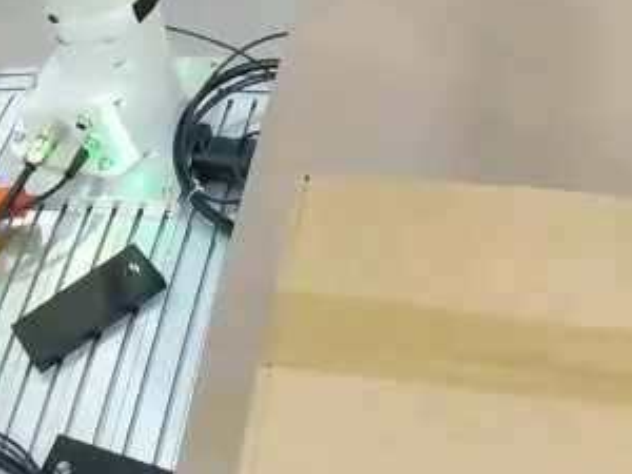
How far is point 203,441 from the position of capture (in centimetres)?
46.9

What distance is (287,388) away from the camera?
14.72 inches

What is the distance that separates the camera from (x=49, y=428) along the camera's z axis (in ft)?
2.093

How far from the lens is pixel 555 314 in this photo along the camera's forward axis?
39.5 cm

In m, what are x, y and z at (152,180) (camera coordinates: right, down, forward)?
(-0.173, -0.063, 0.790)

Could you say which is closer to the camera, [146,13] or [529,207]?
[529,207]

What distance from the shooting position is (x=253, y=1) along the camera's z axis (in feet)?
7.386

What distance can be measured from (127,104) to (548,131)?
0.415 meters

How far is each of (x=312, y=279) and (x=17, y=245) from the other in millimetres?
481

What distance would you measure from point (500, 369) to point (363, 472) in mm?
92

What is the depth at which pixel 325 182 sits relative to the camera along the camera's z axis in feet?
1.507

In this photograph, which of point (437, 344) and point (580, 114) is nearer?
point (437, 344)

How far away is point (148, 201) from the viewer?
782 mm

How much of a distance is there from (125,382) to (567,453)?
0.440 meters

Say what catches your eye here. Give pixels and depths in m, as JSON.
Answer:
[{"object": "box", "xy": [567, 392], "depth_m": 0.366}]

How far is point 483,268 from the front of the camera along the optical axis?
41.8 cm

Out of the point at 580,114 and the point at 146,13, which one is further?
the point at 146,13

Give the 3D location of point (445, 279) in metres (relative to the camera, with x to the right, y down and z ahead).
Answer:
(0.072, 0.023, 0.414)
